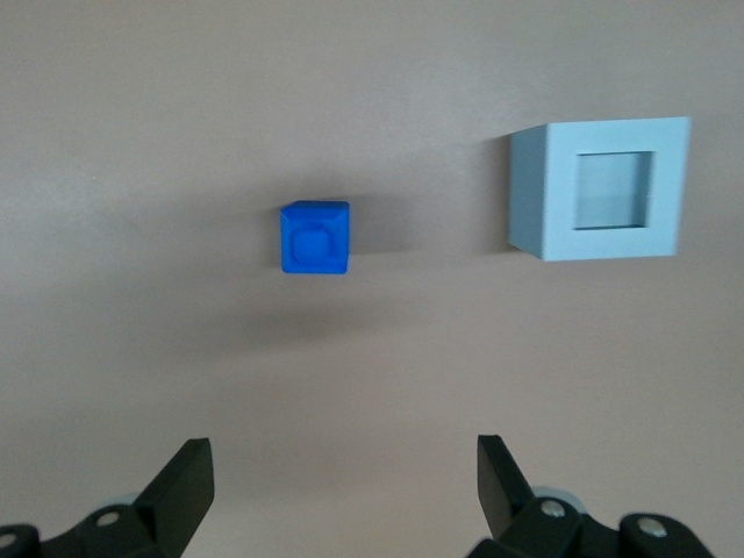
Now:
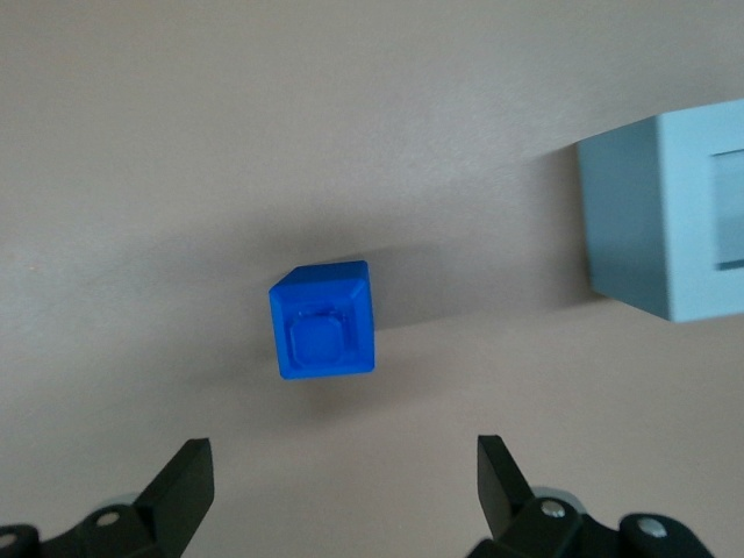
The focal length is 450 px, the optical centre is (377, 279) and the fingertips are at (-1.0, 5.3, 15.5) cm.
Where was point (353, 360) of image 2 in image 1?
[334, 265]
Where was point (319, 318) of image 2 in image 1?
[314, 230]
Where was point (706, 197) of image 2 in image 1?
[571, 181]
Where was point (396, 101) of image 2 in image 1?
[384, 86]
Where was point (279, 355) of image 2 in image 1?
[283, 255]
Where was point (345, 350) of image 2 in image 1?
[329, 256]
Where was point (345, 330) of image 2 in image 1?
[330, 243]
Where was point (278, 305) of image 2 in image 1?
[286, 219]
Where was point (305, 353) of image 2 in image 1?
[302, 254]
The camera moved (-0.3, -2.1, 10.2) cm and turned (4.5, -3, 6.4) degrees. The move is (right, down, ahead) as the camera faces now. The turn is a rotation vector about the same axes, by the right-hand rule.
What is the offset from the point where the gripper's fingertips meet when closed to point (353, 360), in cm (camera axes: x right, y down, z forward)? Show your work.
In image 1: (334, 265)
Lens distortion: small
Corrected for the turn = (334, 265) rotated by (-4.5, 3, -6.4) degrees = (358, 304)
Shift in y = 304 - 360 = -56 px
Pixels from centre = 304 - 279 = 25 px
Depth = (focal length · move down - pixels from centre · move ahead) / shift = (450 · (-2.1) - 25 · 10.2) / (-56) = (-945 - 255) / (-56) = -1200 / (-56) = 21.4 cm
Right of the camera = (x - centre x) · depth / focal length = (353 - 377) · 21.4 / 450 = -1.1 cm
Down from the camera = (y - centre y) · depth / focal length = (360 - 279) · 21.4 / 450 = 3.9 cm
Offset = (right, down, depth) - fingertips = (-1.1, 3.9, 21.4) - (-1.0, 5.3, 15.5) = (-0.1, -1.4, 5.9) cm
Between the fingers? no
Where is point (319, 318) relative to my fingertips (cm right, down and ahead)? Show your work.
In image 1: (314, 230)
Lens distortion: small
Corrected for the turn = (314, 230) rotated by (-4.5, 3, -6.4) degrees = (335, 272)
Shift in y = 272 - 318 = -46 px
Pixels from centre = 272 - 279 = -7 px
Depth = (focal length · move down - pixels from centre · move ahead) / shift = (450 · (-2.1) - (-7) · 10.2) / (-46) = (-945 - (-71.4)) / (-46) = -873.6 / (-46) = 19.0 cm
Right of the camera = (x - centre x) · depth / focal length = (319 - 377) · 19.0 / 450 = -2.4 cm
Down from the camera = (y - centre y) · depth / focal length = (318 - 279) · 19.0 / 450 = 1.6 cm
Offset = (right, down, depth) - fingertips = (-2.4, 1.6, 19.0) - (-1.0, 5.3, 15.5) = (-1.4, -3.7, 3.5) cm
Between the fingers? no
